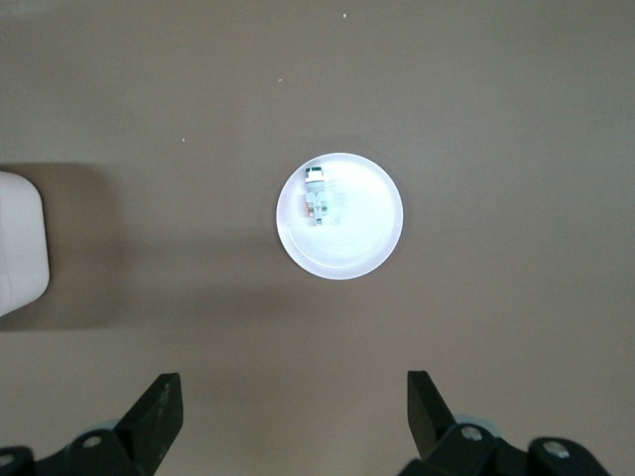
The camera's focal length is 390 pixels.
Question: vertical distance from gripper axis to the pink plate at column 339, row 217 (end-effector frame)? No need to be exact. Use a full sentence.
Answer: On the wrist cam picture, the pink plate at column 339, row 217 is away from where the fingers aim, vertically, by 4cm up.

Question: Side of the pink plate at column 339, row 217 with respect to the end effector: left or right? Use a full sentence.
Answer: Relative to the end effector, the pink plate at column 339, row 217 falls on the right.

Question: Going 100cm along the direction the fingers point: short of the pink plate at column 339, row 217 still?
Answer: No.

